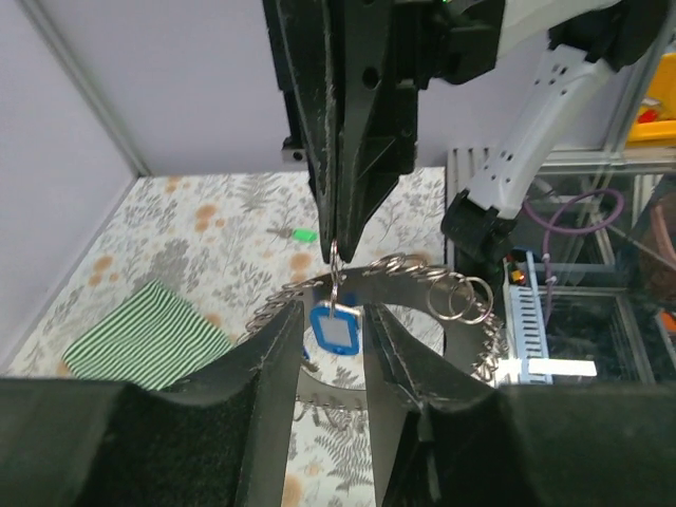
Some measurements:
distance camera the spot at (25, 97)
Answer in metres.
Roughly 0.735 metres.
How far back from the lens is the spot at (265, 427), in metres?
Roughly 0.074 metres.
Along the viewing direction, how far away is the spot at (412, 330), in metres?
It's about 0.593 metres away.
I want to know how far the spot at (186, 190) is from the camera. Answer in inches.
The camera is 35.7 inches from the spot at (186, 190).
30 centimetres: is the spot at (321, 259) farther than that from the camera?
Yep
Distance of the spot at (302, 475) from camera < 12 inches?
Nope
